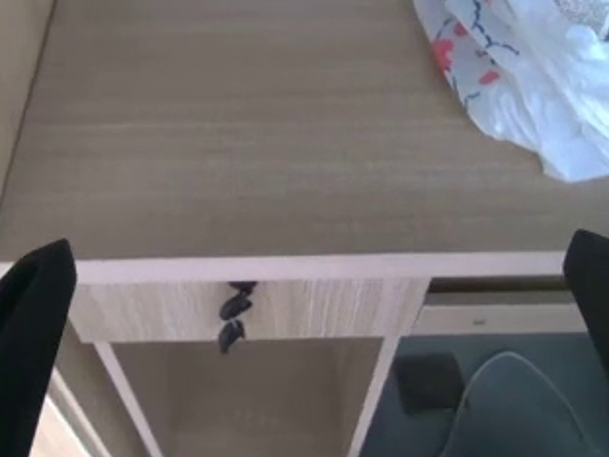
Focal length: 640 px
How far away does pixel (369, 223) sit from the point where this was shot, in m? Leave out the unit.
0.456

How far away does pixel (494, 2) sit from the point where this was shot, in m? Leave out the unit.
0.478

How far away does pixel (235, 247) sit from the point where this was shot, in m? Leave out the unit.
0.437

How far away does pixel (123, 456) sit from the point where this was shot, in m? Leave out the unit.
0.808

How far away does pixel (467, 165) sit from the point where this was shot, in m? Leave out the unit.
0.496

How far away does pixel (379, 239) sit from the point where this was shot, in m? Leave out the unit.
0.447

